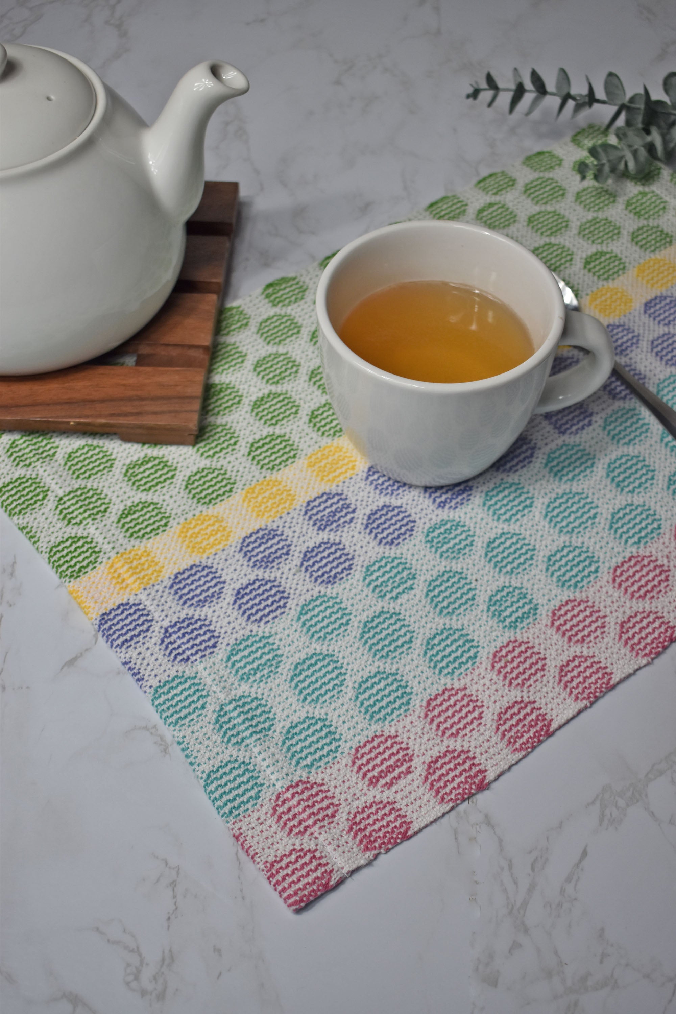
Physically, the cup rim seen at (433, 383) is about 9cm in length.
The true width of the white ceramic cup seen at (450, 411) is 10cm.
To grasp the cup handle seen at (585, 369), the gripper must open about 2cm.
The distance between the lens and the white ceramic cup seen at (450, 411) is 44cm.
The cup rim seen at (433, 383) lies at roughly 43cm from the camera.
